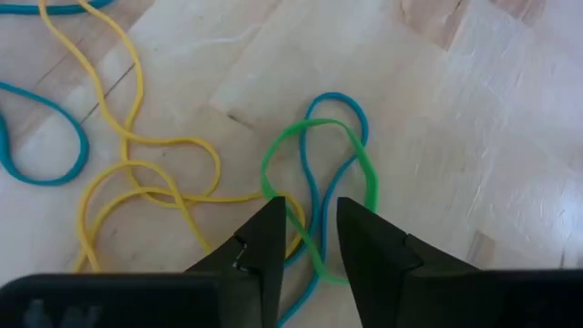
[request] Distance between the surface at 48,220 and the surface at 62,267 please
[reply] about 1.8 cm
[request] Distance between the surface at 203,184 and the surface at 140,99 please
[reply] about 4.4 cm
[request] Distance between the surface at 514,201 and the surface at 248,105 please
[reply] about 13.3 cm
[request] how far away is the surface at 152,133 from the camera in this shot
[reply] about 11.8 cm
